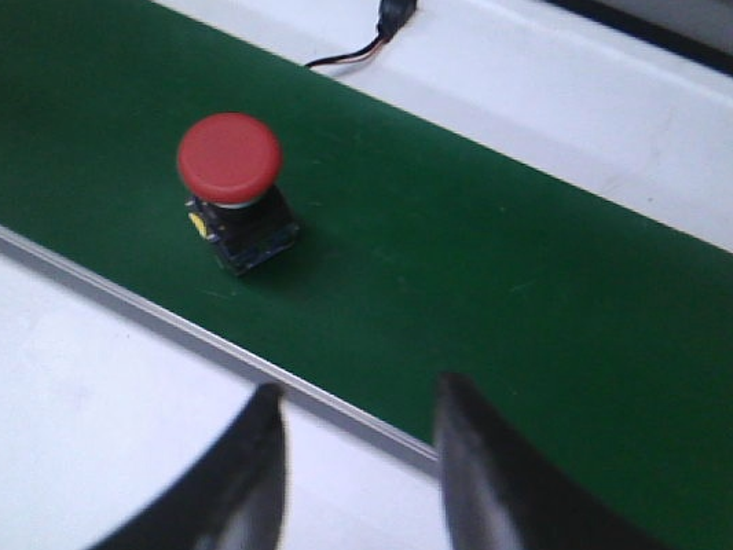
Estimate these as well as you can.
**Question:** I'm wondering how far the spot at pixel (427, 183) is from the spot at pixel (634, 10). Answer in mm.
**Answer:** 233 mm.

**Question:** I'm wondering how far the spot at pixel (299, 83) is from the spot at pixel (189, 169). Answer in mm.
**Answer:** 140 mm.

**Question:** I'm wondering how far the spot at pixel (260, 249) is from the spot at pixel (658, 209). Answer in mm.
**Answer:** 248 mm.

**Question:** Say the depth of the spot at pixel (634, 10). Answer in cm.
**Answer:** 45.0 cm.

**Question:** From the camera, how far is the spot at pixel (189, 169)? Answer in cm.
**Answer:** 22.4 cm.

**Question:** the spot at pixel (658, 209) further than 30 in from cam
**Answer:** No.

